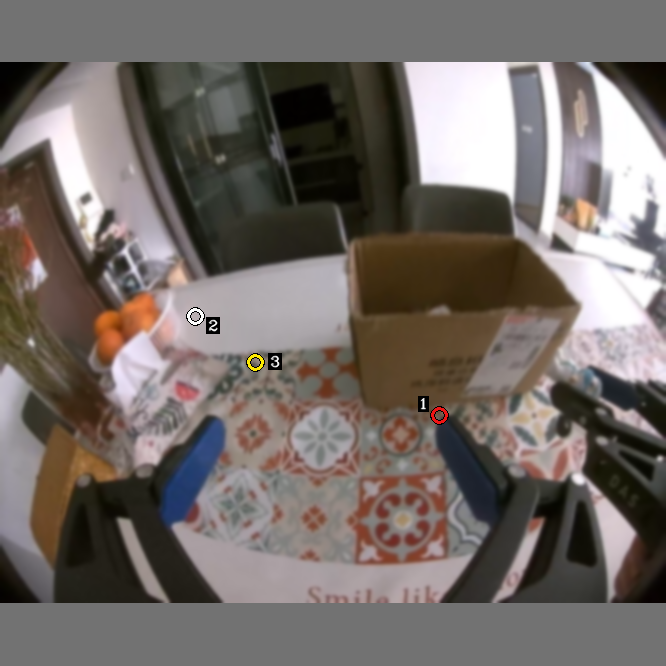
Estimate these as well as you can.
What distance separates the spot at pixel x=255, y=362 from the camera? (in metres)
From the viewpoint of this photo, the spot at pixel x=255, y=362 is 0.396m away.
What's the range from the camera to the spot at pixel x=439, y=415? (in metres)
The z-distance from the camera to the spot at pixel x=439, y=415 is 0.280m.
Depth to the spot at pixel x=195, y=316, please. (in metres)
From the lens, the spot at pixel x=195, y=316 is about 0.532m away.
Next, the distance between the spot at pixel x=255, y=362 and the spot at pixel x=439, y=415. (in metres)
Straight-line distance, the spot at pixel x=255, y=362 to the spot at pixel x=439, y=415: 0.282m.
